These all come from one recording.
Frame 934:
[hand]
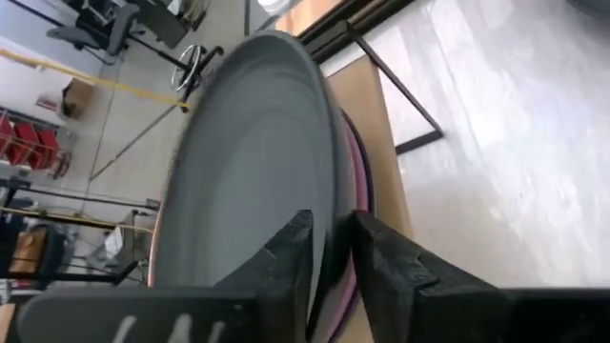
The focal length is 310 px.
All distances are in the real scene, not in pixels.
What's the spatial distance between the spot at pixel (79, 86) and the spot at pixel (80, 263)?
3.31 m
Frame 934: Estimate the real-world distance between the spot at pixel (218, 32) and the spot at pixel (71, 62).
3.17 m
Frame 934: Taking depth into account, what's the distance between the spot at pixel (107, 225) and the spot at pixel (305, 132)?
2.69 m
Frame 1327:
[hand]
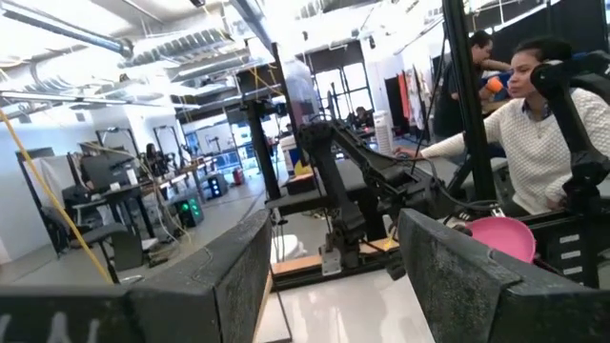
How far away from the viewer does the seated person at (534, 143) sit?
1.16 m
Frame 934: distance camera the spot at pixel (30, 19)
3.93 m
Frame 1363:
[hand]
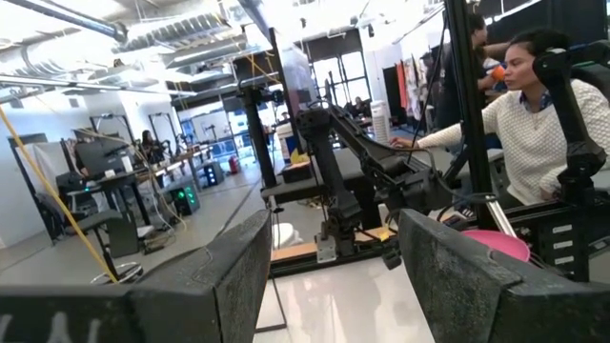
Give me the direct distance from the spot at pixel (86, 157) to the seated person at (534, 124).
3.87 m
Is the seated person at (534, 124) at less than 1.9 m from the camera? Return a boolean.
true
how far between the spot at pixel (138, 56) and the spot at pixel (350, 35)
3.15 m
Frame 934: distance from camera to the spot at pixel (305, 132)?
0.16 m
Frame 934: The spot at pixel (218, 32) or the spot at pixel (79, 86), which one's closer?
the spot at pixel (218, 32)
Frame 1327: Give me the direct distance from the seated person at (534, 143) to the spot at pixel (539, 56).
0.31 m
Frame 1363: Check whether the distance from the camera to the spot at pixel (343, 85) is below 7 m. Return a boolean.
true
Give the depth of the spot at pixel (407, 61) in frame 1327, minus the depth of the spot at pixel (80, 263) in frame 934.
2.57 m
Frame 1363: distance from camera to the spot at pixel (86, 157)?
3.29 m
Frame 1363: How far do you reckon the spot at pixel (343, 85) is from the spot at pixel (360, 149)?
4.50 m
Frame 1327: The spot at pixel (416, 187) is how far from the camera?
0.58 m
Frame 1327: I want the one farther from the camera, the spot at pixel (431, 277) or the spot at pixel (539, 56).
the spot at pixel (539, 56)
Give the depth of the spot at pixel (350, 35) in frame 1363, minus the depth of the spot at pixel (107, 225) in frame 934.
2.50 m
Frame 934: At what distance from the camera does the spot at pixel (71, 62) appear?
4.23 m
